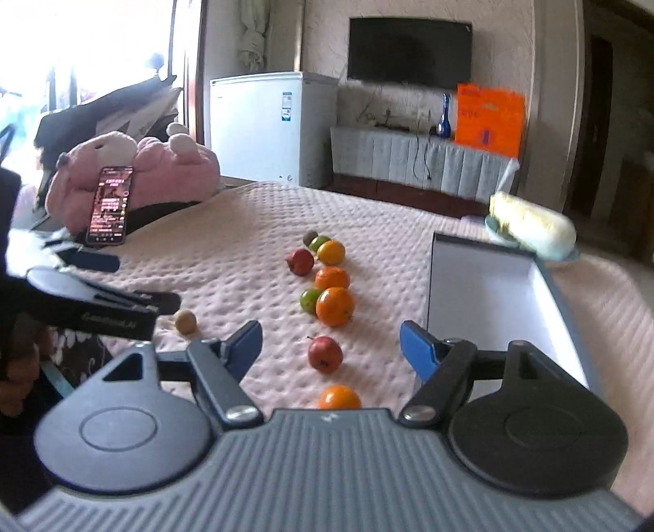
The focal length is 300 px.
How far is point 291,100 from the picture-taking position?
1.719m

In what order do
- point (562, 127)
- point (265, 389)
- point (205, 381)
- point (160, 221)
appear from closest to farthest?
point (205, 381) < point (265, 389) < point (160, 221) < point (562, 127)

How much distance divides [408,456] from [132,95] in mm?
1468

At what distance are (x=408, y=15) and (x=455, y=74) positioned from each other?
592 millimetres

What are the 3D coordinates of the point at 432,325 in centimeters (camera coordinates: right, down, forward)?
(11.0, 8.1, 31.2)

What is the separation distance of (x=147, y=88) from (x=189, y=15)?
133.7cm

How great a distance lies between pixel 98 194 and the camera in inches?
17.17

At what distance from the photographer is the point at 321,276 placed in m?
0.340

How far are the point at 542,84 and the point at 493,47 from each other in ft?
1.376

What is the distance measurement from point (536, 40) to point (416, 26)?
34.29 inches

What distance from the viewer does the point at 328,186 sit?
7.488 feet

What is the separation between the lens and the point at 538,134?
5.248 feet

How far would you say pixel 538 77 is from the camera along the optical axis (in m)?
1.443

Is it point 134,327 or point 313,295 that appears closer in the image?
point 134,327

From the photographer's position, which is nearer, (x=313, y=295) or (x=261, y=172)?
(x=313, y=295)

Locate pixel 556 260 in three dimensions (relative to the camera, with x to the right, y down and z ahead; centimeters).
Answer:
(37.7, 1.5, 40.7)

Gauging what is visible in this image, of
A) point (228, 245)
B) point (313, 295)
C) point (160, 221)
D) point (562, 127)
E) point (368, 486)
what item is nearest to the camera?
point (368, 486)

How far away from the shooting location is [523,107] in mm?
1272

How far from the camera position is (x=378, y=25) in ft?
5.727

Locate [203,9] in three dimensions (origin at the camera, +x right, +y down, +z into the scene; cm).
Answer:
(-100.7, -190.2, 165.1)

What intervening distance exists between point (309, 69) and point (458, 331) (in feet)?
8.226

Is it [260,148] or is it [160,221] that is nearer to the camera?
[160,221]

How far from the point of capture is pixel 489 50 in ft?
5.085
